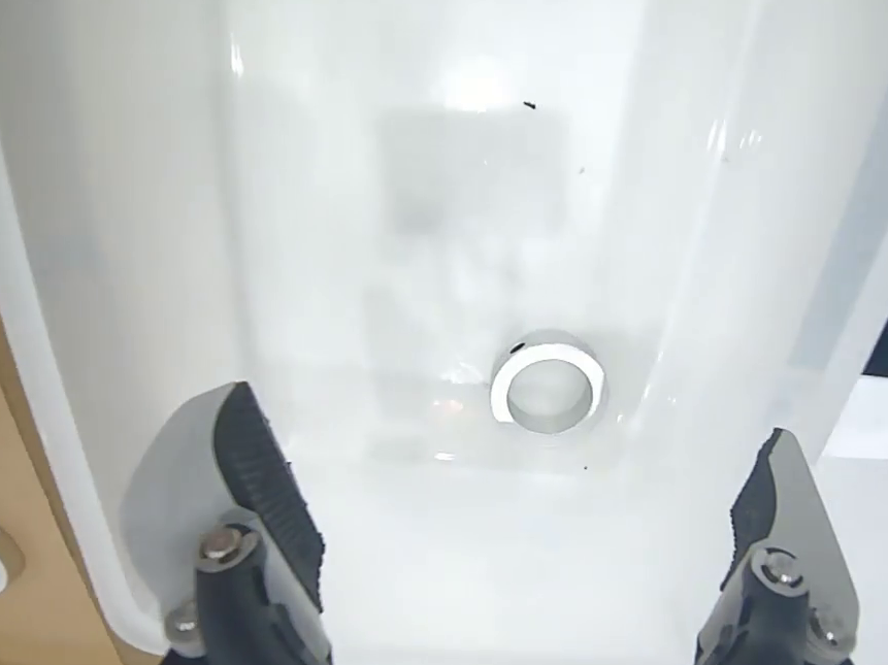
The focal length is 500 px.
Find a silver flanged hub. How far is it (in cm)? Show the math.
Pixel: (548, 387)
Edge pixels: (491, 382), (604, 382)
Size in pixels = 604 - 491 = 113 px
Physical size ~ 4.6 cm
Depth = focal length * physical size / size in pixels = 500 * 4.6 / 113 = 20.4 cm
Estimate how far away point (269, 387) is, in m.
0.215
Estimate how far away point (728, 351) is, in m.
0.215
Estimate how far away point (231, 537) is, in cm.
8.0
